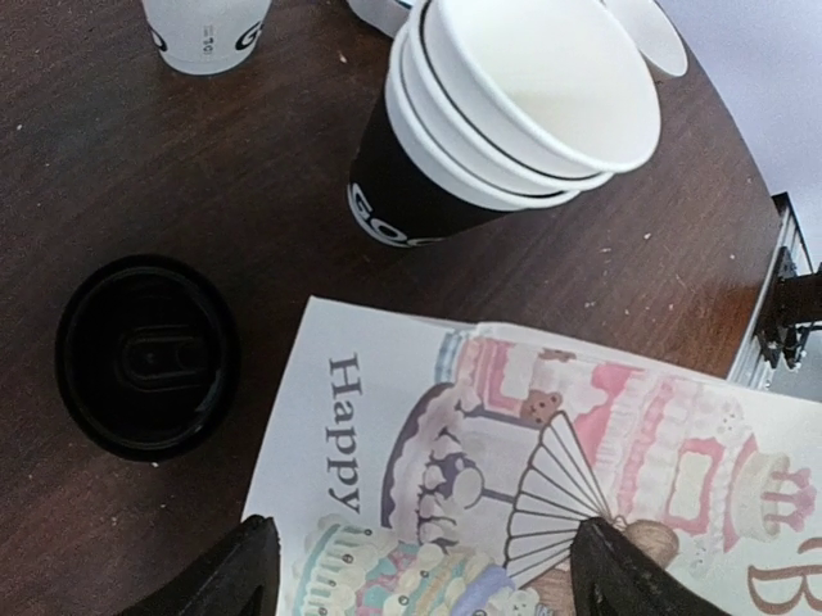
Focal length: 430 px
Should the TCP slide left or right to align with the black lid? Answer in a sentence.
Pretty sure it's left.
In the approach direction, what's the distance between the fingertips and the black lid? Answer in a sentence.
That'd be 0.089 metres.
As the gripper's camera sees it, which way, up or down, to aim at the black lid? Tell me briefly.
Direction: up.
